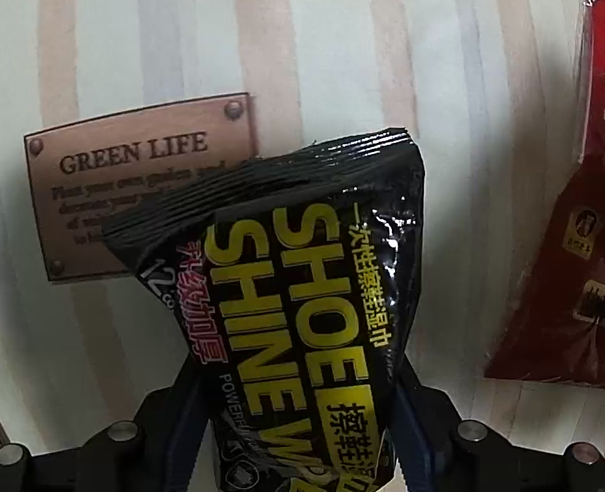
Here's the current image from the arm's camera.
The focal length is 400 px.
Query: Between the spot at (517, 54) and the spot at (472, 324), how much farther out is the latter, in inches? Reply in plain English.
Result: 1.0 inches, approximately.
